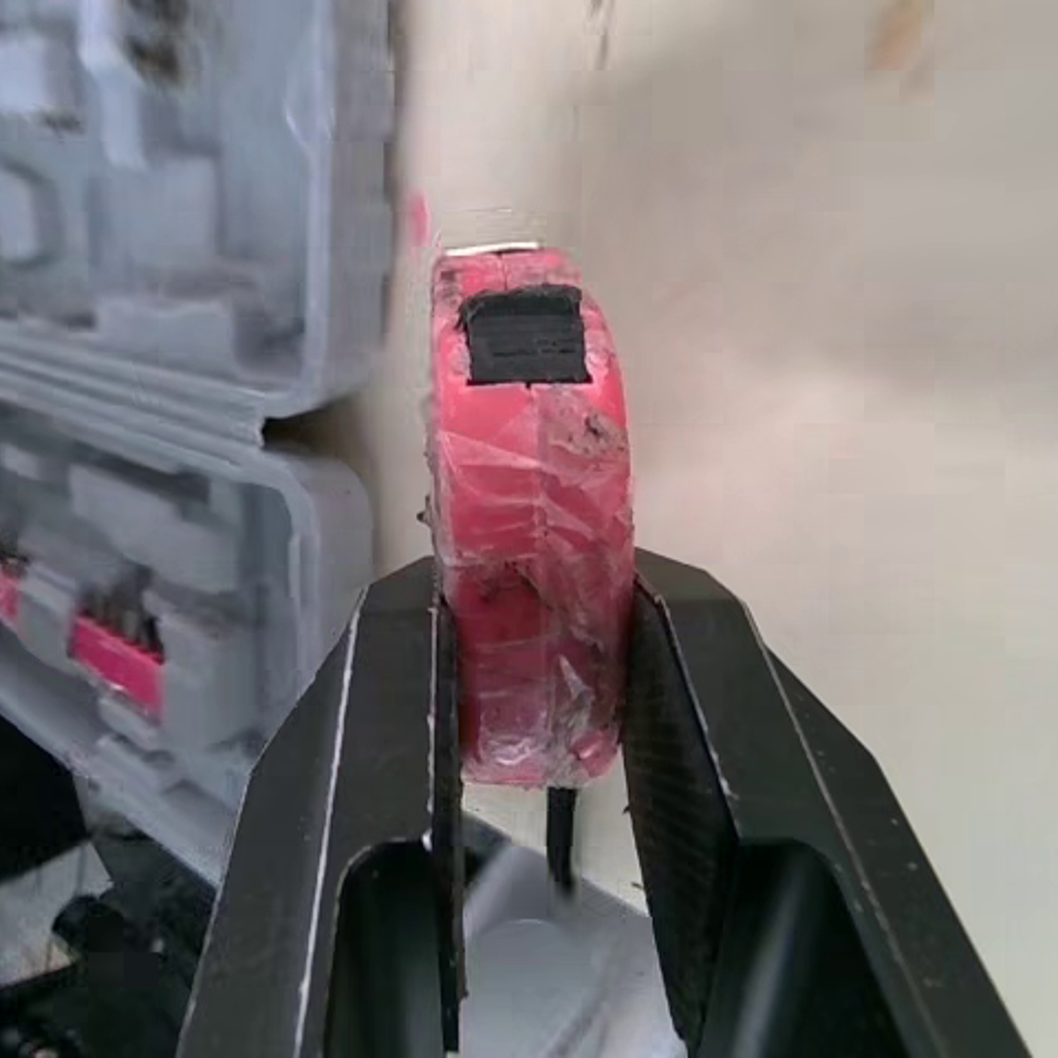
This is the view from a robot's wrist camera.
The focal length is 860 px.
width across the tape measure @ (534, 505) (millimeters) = 18
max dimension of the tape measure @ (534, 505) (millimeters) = 57
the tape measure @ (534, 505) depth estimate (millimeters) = 76
